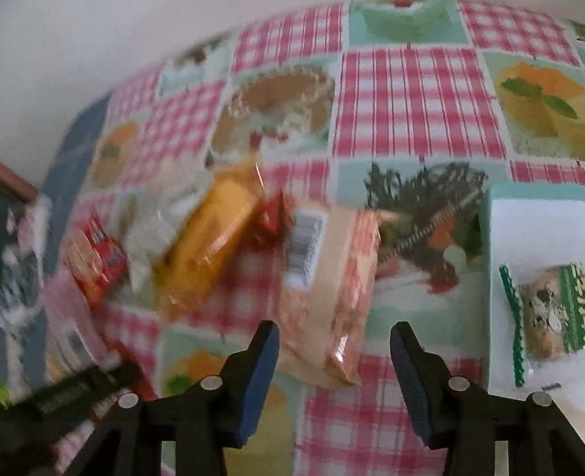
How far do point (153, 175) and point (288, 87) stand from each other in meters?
0.158

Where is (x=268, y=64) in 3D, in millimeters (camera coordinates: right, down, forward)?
(-30, -177, 261)

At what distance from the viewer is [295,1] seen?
28.6 centimetres

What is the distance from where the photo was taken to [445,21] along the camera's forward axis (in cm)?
19.6

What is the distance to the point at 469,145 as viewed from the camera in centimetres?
16.3

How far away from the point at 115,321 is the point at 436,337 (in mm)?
262

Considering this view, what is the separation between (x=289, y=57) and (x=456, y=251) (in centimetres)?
23.9

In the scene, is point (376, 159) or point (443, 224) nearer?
point (443, 224)

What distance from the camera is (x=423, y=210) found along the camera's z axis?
16.2cm

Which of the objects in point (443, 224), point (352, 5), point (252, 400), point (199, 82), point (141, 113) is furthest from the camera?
point (141, 113)

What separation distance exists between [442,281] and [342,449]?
11.2cm

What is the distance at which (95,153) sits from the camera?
1.204ft

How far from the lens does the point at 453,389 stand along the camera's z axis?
0.061 meters

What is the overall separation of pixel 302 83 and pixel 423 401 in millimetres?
253

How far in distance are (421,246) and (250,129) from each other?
171 mm

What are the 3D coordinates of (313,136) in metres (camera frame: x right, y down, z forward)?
(0.014, -0.076, 0.210)

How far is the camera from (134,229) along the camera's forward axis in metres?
0.172

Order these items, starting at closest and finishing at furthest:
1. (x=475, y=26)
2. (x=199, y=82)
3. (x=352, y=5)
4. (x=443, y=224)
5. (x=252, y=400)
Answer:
1. (x=252, y=400)
2. (x=443, y=224)
3. (x=475, y=26)
4. (x=352, y=5)
5. (x=199, y=82)

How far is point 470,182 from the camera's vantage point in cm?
15.6

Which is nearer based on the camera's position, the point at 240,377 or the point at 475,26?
the point at 240,377

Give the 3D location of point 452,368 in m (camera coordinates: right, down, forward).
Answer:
(0.083, 0.069, 0.126)

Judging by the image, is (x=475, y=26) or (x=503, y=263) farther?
(x=475, y=26)

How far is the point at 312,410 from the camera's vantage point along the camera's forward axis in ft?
0.476
